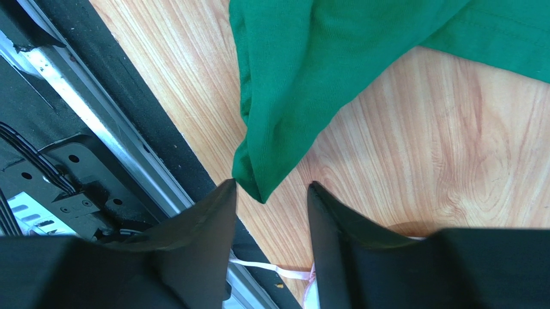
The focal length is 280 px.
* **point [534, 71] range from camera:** 14 cm.
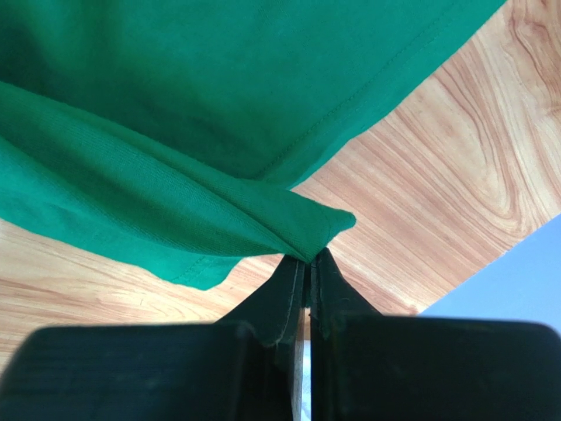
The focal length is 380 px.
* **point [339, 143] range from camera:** 18 cm.
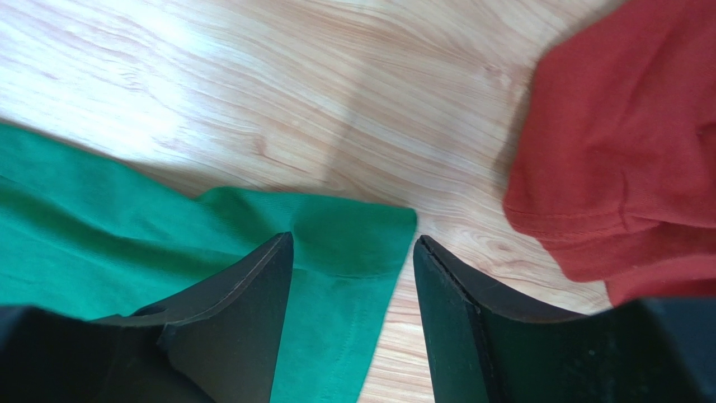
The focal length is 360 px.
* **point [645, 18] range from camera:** 13 cm.
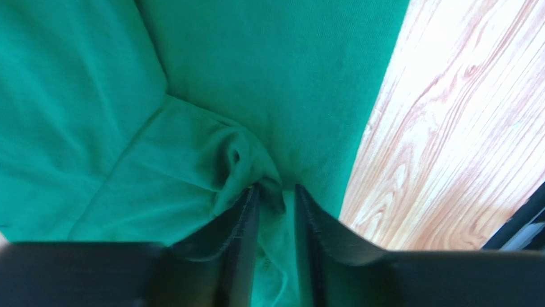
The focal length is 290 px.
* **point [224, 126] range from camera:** 13 cm.
